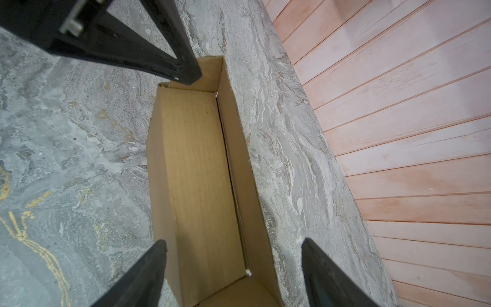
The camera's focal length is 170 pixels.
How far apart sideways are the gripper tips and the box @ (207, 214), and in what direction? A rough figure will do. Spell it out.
left: two centimetres
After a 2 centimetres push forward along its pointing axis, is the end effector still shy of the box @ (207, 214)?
yes
